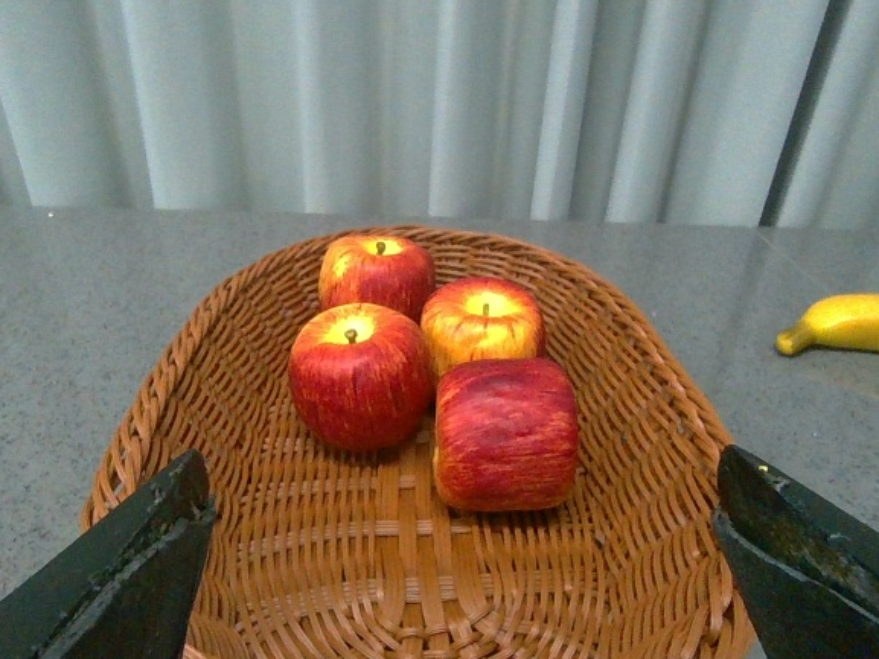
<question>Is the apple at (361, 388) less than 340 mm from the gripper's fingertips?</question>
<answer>Yes</answer>
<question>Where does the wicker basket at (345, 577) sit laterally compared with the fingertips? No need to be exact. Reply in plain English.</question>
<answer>30 mm to the left.</answer>
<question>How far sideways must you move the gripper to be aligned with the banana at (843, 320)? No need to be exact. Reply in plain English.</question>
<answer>It comes to 298 mm to the right.</answer>
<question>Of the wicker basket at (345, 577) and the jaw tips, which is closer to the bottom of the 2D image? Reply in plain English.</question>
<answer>The wicker basket at (345, 577) is nearer the bottom of the 2D image than the jaw tips.</answer>
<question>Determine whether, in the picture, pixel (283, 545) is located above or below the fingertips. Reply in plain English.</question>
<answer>In the picture, pixel (283, 545) is below the fingertips.</answer>
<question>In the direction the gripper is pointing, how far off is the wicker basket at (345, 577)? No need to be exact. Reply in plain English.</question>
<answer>That'd be 87 mm.</answer>
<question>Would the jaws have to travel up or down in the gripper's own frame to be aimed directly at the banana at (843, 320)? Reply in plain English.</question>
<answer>It's down in the gripper's frame.</answer>
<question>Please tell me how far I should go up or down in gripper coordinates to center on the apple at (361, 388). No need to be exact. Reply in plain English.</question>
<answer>The gripper should go 91 mm down.</answer>
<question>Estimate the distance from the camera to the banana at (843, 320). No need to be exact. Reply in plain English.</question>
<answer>It's roughly 413 mm from the lens.</answer>
